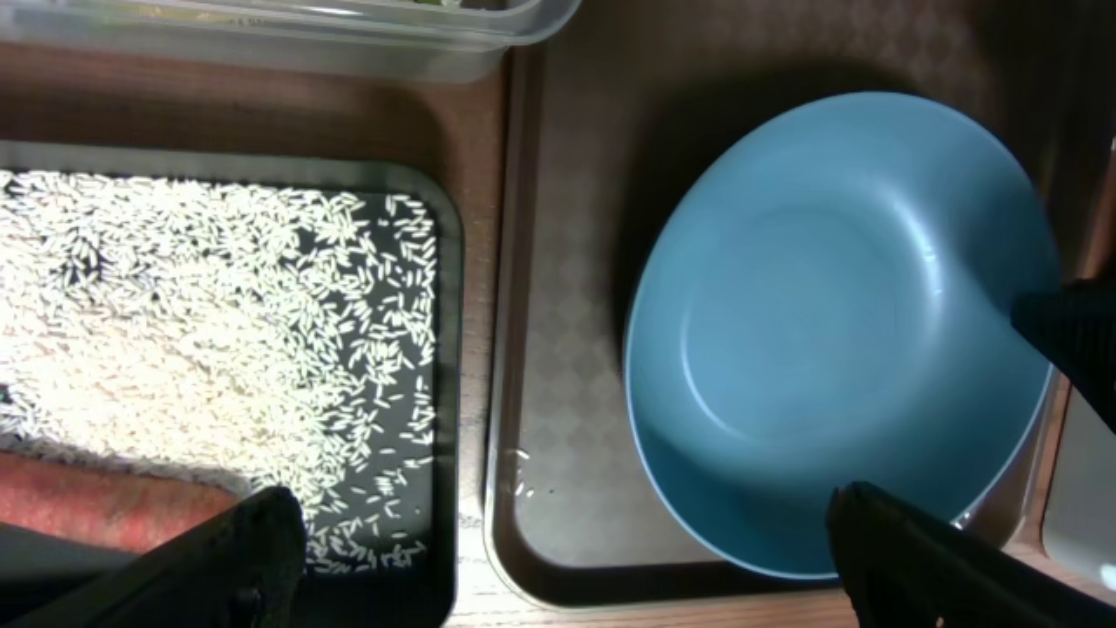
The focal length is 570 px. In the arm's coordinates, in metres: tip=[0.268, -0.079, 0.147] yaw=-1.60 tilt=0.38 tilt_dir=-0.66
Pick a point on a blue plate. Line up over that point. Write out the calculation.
Blue plate: at (830, 367)
Where the gripper would land: (477, 340)
Gap right in the image ≈ 0.174 m
Gap up in the image ≈ -0.019 m
Image right, in the arm's axes = (cos(yaw), sin(yaw)) = (cos(-1.60), sin(-1.60)) = (-0.029, -1.000)
Image up, in the arm's axes = (-sin(yaw), cos(yaw)) = (1.000, -0.029)
Move = gap right × image right + gap up × image up = 0.174 × (-0.029, -1.000) + (-0.019) × (1.000, -0.029) = (-0.024, -0.173) m
Goal = tip + move = (0.268, -0.079) + (-0.024, -0.173) = (0.244, -0.252) m
Length of the move = √((-0.024)² + (-0.173)²) = 0.175 m
Already lined up (within 0.02 m)? 0.175 ≥ 0.02, so no
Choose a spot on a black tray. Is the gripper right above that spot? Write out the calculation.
Black tray: at (401, 595)
Where the gripper would land: (477, 340)
Gap right in the image ≈ -0.036 m
Gap up in the image ≈ -0.113 m
Image right, in the arm's axes = (cos(yaw), sin(yaw)) = (cos(-1.60), sin(-1.60)) = (-0.029, -1.000)
Image up, in the arm's axes = (-sin(yaw), cos(yaw)) = (1.000, -0.029)
Move = gap right × image right + gap up × image up = -0.036 × (-0.029, -1.000) + (-0.113) × (1.000, -0.029) = (-0.112, 0.039) m
Goal = tip + move = (0.268, -0.079) + (-0.112, 0.039) = (0.156, -0.040) m
Length of the move = √((-0.112)² + 0.039²) = 0.119 m
Lined up (within 0.02 m)? 0.119 ≥ 0.02, so no
